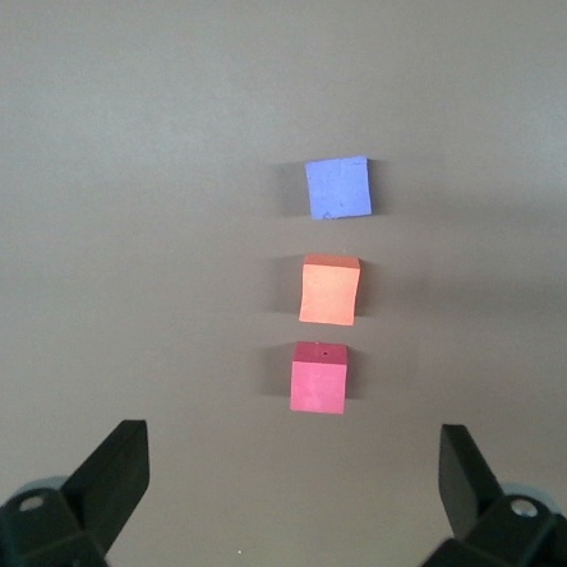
Query: How far does the camera sit from the orange block? No need to be exact. Tell me briefly.
Result: That's 21 in.
Query: Before I pick it up, is the orange block wider than 1 in? Answer yes or no.
Result: Yes.
Query: the red-pink cube located at (319, 363), width
No need to be exact. Tell me briefly.
Result: Approximately 2 in.
Query: Along the viewing direction, how far away is the purple-blue cube located at (337, 180)? No need to be exact. Tell me briefly.
Result: 20 in.
Query: how wide is the purple-blue cube located at (337, 180), more than 4.1 in? Answer yes or no.
Result: No.
Query: Quick one: depth of the red-pink cube located at (319, 363)? No need to be exact. Tell me briefly.
Result: Roughly 21 in from the viewpoint.
